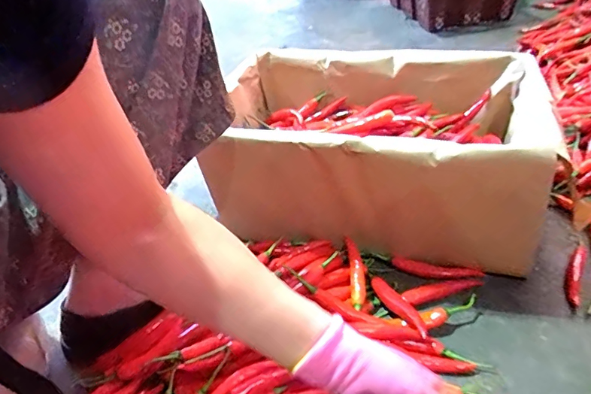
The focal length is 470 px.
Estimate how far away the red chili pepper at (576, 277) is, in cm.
62.6
